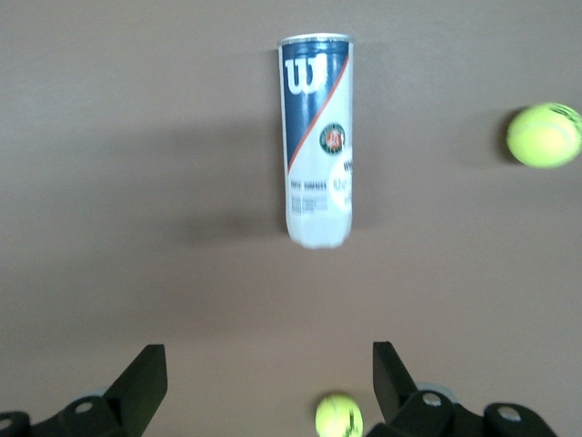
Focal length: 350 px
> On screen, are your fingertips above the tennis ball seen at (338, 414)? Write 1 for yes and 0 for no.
1
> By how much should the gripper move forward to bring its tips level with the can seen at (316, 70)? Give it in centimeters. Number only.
17.8
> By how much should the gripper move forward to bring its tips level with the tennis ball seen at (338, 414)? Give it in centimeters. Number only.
29.3
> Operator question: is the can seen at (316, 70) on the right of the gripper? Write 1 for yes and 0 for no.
1
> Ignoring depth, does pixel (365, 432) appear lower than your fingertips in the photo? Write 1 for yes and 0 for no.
1
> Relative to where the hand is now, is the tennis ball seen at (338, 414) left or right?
right
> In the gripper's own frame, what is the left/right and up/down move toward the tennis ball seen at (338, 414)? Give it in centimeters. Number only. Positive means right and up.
[7.6, -24.5]
